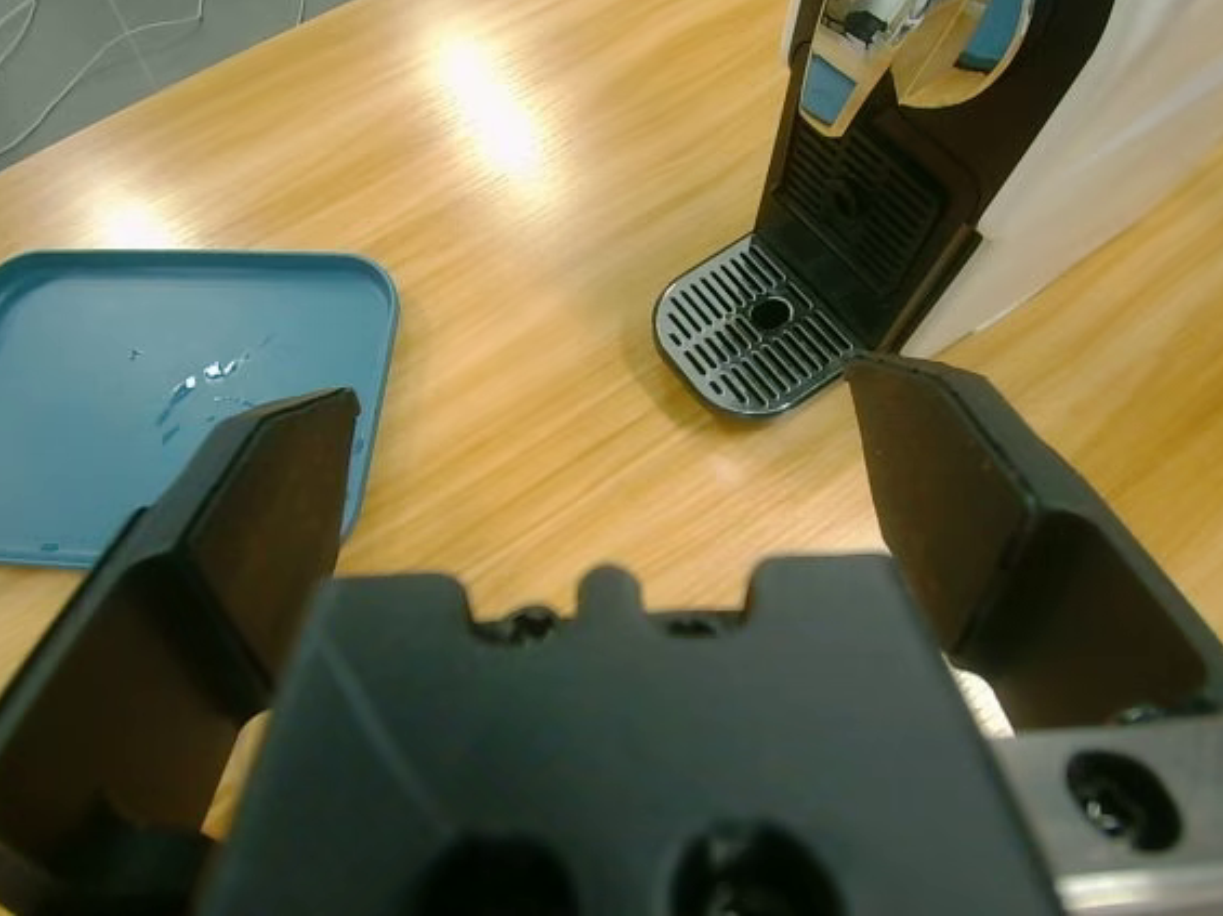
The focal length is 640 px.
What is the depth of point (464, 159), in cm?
37.5
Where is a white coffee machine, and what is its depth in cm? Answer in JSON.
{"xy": [1018, 50], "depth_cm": 15.7}
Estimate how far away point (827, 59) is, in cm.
17.7
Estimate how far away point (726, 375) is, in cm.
28.7
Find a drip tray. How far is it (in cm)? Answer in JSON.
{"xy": [743, 332], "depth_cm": 29.4}
